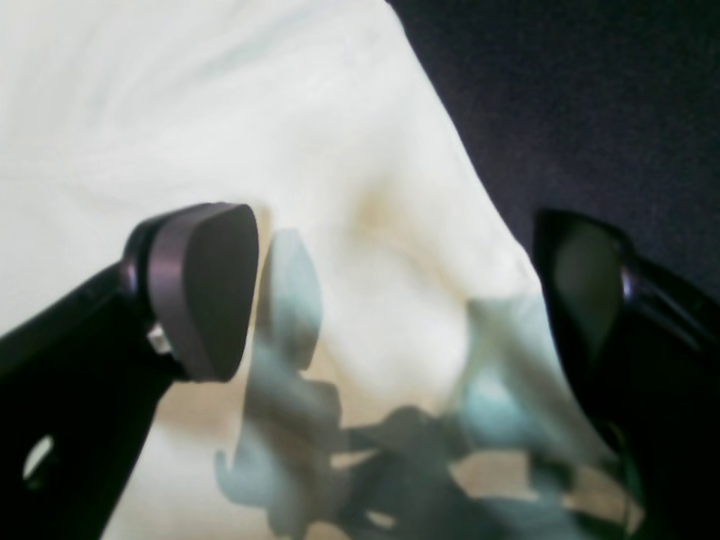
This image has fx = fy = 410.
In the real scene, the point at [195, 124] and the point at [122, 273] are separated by 3 in, point to point.
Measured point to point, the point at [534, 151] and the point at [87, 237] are 5 in apart.
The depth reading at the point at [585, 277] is 3 in.
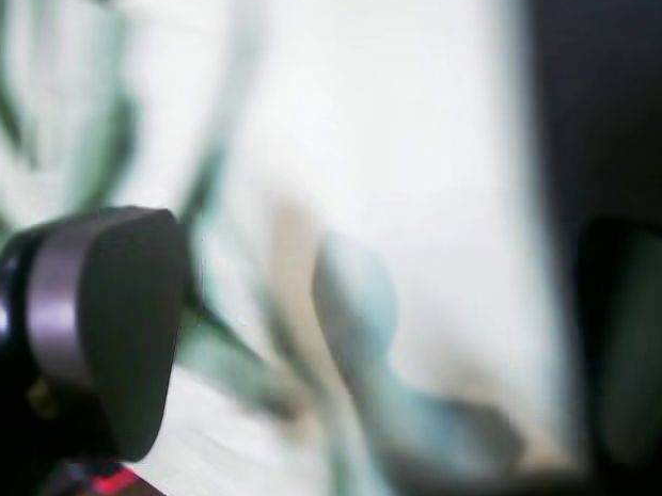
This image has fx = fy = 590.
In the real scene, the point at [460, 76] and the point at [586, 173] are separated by 1 in, point to point.
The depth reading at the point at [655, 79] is 3 in.
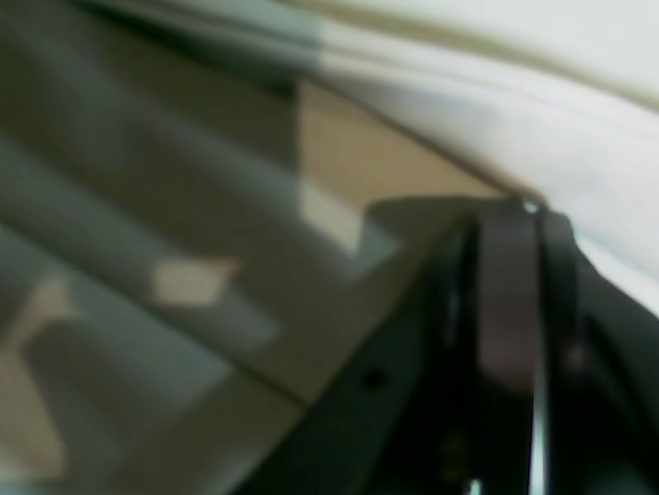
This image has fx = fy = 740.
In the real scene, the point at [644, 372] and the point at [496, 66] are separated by 2 in, point to point.
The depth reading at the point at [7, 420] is 5 in.
